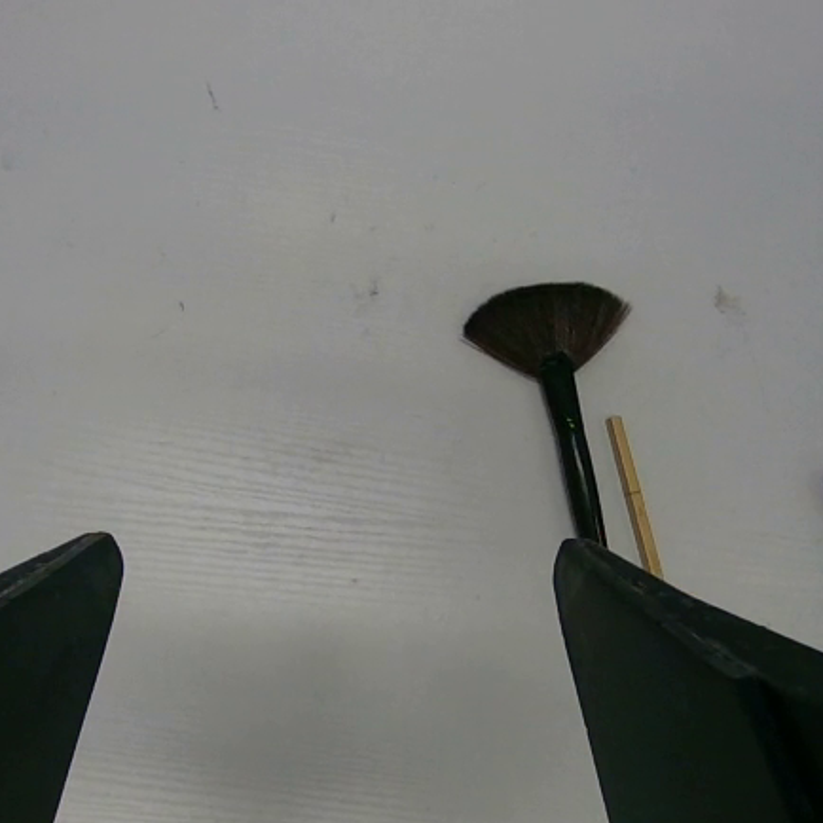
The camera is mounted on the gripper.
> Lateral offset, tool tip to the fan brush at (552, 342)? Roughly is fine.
Right: 10 cm
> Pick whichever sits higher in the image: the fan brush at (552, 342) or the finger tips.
The fan brush at (552, 342)
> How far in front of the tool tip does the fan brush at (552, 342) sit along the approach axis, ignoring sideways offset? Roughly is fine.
20 cm
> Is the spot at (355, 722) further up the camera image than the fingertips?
No
